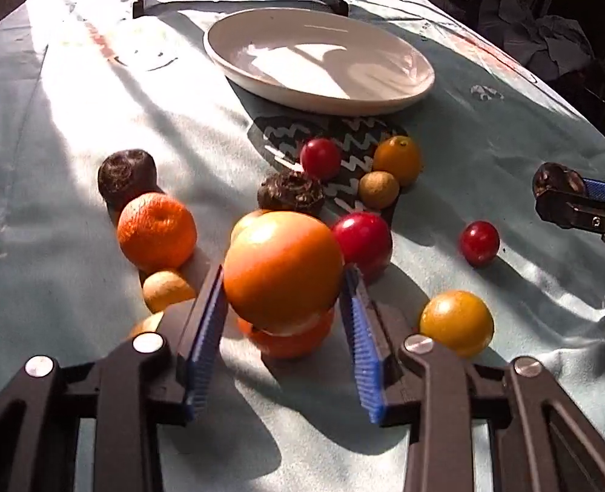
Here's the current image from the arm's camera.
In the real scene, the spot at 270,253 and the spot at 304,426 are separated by 10.3 centimetres, point to point.
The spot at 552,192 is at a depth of 17.6 centimetres.
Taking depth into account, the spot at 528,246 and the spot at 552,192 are 9.7 centimetres apart.
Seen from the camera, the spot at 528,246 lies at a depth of 26.0 centimetres.
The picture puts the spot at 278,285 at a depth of 10.2 centimetres.
